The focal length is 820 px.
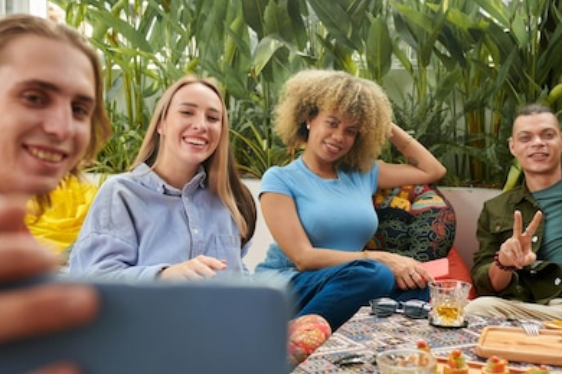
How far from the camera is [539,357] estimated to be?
163 cm

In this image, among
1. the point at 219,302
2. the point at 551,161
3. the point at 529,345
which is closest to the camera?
the point at 219,302

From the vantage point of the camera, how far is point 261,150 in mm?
3667

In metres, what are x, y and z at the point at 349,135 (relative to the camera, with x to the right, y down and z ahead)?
(0.24, -0.18, 2.84)

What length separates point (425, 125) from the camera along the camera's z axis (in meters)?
3.39

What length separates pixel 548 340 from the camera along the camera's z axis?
1760 mm

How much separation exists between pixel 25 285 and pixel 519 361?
1.42 meters

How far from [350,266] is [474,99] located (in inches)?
48.2

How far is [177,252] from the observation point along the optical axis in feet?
6.76

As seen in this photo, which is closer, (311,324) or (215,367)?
(215,367)

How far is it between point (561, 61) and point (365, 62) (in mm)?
891

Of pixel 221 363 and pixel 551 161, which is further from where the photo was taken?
pixel 551 161

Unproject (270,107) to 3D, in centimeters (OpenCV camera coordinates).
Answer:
(-5, -36, 371)

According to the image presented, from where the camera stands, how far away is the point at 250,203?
2.31m

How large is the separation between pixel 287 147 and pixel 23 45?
8.35ft

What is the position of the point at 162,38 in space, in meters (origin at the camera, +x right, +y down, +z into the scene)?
(-0.57, -0.71, 3.90)

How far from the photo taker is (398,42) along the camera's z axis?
3.67m

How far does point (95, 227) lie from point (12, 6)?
11.9 feet

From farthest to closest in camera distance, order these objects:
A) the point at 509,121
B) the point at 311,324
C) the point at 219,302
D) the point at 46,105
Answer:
the point at 509,121
the point at 311,324
the point at 46,105
the point at 219,302

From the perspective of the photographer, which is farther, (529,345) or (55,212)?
(55,212)

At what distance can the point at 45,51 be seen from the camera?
817 mm

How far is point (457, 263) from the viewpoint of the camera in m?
3.09

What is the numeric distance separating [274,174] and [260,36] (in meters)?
1.10
